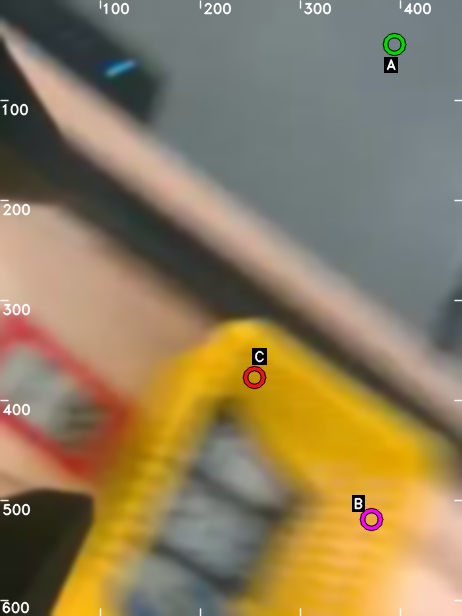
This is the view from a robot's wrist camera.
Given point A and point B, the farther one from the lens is point A.
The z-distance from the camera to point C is 263 millimeters.
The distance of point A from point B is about 1302 millimeters.
